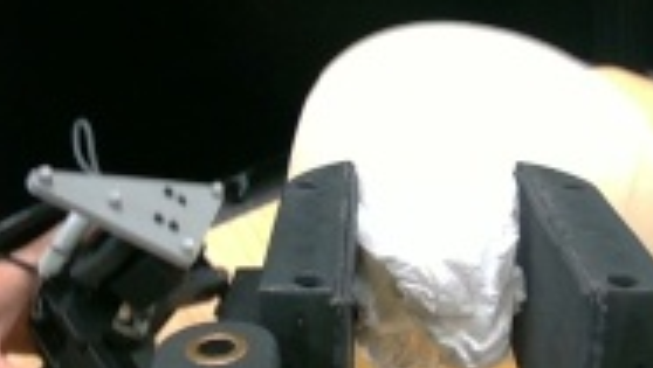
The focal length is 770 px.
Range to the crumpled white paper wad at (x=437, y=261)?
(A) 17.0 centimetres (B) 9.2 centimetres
B
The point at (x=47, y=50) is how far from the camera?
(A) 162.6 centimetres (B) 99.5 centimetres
B
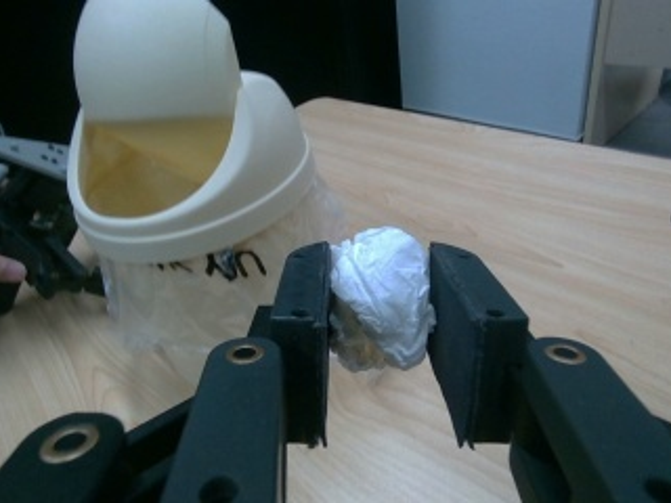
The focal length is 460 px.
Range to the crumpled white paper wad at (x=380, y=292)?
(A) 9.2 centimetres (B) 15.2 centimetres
A
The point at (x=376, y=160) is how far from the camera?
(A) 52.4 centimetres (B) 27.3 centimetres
A
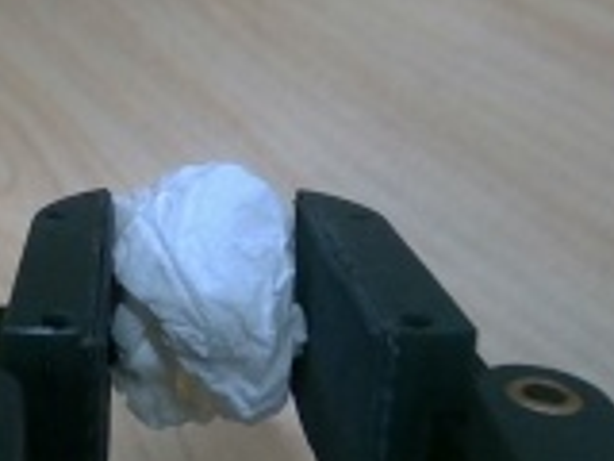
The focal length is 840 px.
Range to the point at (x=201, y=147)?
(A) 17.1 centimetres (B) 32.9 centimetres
A
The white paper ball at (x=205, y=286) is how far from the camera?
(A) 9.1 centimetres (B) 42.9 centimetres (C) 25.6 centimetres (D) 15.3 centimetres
A
